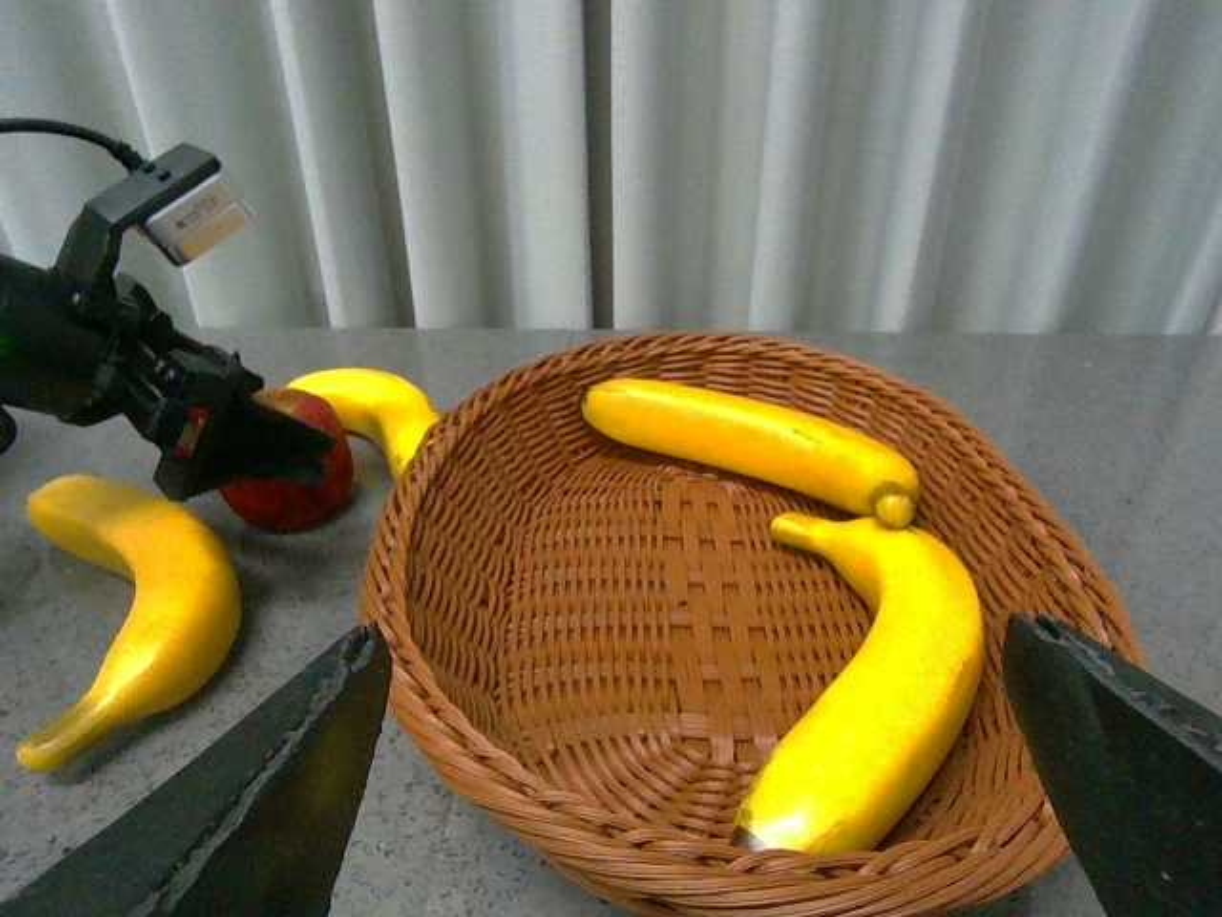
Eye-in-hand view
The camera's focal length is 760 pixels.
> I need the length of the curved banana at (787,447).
around 17.6 cm
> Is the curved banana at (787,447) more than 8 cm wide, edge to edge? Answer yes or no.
no
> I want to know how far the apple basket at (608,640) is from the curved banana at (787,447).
around 13.6 cm
